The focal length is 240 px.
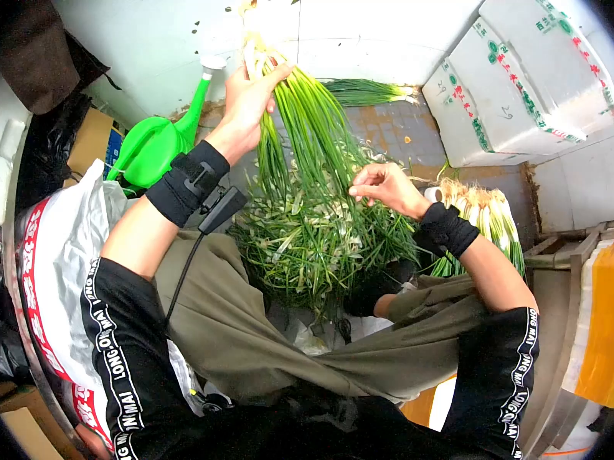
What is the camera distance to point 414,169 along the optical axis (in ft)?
2.717

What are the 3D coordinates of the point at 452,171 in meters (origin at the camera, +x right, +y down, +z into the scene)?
(0.630, -0.252, 0.854)

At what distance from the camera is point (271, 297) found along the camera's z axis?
754 mm

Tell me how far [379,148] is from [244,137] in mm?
699

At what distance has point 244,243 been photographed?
0.763 metres

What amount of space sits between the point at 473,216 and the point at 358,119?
1.823 feet

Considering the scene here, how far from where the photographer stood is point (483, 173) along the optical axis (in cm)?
80.2

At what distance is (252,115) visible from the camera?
241mm

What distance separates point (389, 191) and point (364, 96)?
0.667 meters

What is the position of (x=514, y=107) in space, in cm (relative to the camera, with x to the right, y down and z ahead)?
(58.8, -34.4, 39.1)

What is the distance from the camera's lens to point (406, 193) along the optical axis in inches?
13.80

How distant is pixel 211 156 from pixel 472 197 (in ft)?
2.498

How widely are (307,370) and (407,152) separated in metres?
0.824

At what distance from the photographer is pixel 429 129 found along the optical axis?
854 mm

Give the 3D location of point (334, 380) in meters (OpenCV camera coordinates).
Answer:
(0.046, 0.253, 0.333)

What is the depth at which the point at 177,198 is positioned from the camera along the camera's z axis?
0.736 ft

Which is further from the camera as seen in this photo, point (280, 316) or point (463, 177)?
point (463, 177)

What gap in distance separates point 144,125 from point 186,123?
13.8 centimetres

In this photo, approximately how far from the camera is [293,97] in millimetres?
295
